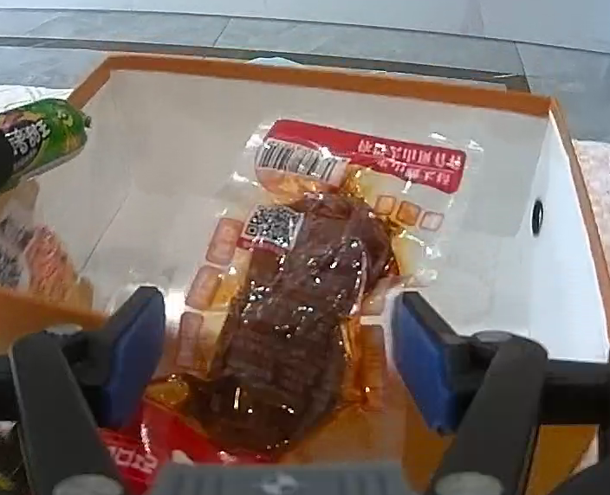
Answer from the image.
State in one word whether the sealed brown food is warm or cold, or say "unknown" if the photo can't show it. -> Unknown
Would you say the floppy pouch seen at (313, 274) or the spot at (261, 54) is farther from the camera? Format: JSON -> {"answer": "spot at (261, 54)"}
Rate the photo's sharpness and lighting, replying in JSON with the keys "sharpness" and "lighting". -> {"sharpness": "slightly soft", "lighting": "bright"}
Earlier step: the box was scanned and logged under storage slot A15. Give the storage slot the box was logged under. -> Slot A15
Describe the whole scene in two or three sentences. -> A gripper with two dark fingers with blue inner pads is positioned over an open box with a white interior and orange-brown edges. Inside the box is a clear vacuum-sealed package of dark brown food with a red label, a barcode and a QR code. Part of a green packet and other packaging show at the left, and grey tiles are visible in the background.
